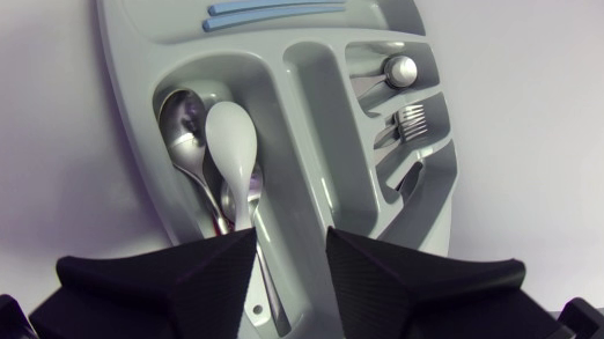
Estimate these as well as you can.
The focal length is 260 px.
For this image, is the camera closer to the white spoon at column 229, row 144 or not, when compared with the surface at column 282, row 209? Yes.
From where this photo was taken, how far away is the surface at column 87, row 196? Approx. 8.8 cm.
The surface at column 476, row 154 and the surface at column 284, row 93: which of them is farther from the lens? The surface at column 476, row 154.
Work out how far the surface at column 216, row 54 is from the camera's viewpoint. Approx. 9.9 cm.
